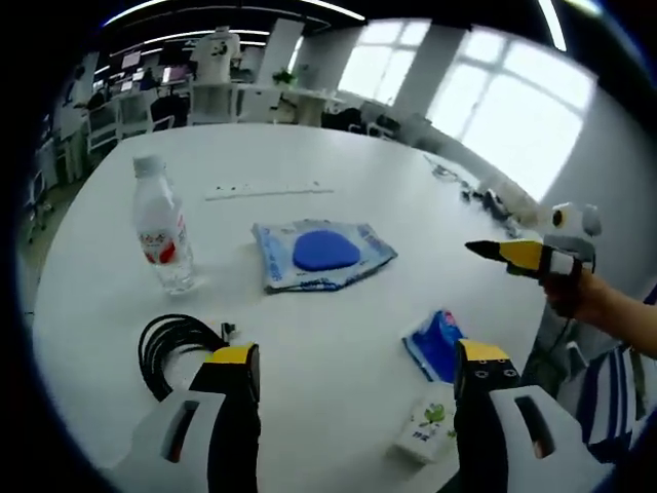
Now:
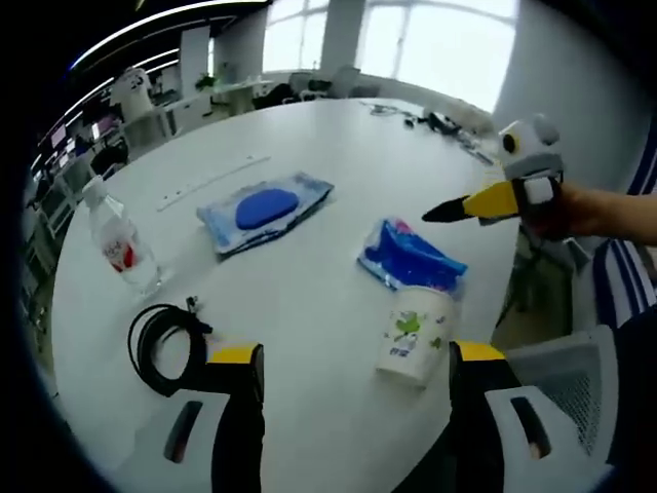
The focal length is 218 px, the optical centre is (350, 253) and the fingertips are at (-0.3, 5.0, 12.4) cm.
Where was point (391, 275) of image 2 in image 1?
[428, 362]
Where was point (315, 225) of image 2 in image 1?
[370, 288]
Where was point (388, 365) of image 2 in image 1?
[408, 444]
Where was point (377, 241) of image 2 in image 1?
[426, 328]
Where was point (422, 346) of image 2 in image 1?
[441, 435]
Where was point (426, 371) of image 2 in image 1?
[436, 454]
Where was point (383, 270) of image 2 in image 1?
[422, 355]
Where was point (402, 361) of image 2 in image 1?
[421, 444]
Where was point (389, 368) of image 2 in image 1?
[408, 447]
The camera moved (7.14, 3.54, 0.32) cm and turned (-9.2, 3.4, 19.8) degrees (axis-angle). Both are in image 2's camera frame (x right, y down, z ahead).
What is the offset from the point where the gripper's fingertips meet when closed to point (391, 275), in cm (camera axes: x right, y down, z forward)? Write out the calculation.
Match in image 1: (428, 362)
Lens distortion: too large to triangulate
Depth by eye ≈ 27.4 cm
Right of the camera = (x - centre x) × depth / focal length = (391 - 350) × 27.4 / 218 = 5.2 cm
Down from the camera = (y - centre y) × depth / focal length = (275 - 253) × 27.4 / 218 = 2.8 cm
Offset = (right, down, depth) - fingertips = (5.2, 2.8, 27.4) - (-0.3, 5.0, 12.4) = (5.5, -2.2, 15.0) cm
Would the fingertips close on that exact spot? no
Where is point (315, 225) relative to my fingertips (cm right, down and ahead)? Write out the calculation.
Match in image 1: (370, 288)
Lens distortion: small
Corrected for the turn = (370, 288) rotated by (9.2, -3.4, -19.8) degrees = (362, 247)
Shift in x = 362 - 315 = 47 px
Pixels from centre = 362 - 350 = 12 px
Depth = (focal length × move right - pixels from centre × move ahead) / shift = (218 × 7.14 - 12 × 0.32) / 47 = (1556.52 - 3.84) / 47 = 1552.68 / 47 = 33.0 cm
Right of the camera = (x - centre x) × depth / focal length = (315 - 350) × 33.0 / 218 = -5.3 cm
Down from the camera = (y - centre y) × depth / focal length = (225 - 253) × 33.0 / 218 = -4.2 cm
Offset = (right, down, depth) - fingertips = (-5.3, -4.2, 33.0) - (-0.3, 5.0, 12.4) = (-5.0, -9.2, 20.6) cm
Would the fingertips close on that exact spot? no
